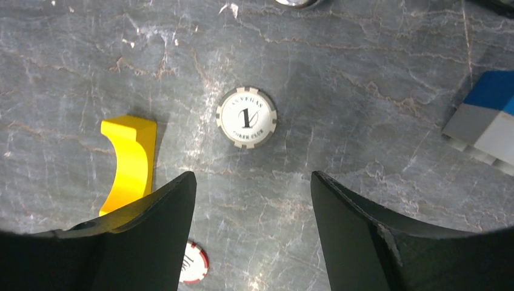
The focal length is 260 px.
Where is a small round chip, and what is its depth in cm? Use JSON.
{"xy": [246, 111], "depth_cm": 16.8}
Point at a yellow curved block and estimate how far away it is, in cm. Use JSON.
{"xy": [129, 130], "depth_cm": 16.2}
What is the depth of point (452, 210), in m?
0.165
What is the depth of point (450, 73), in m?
0.144
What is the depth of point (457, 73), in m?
0.144
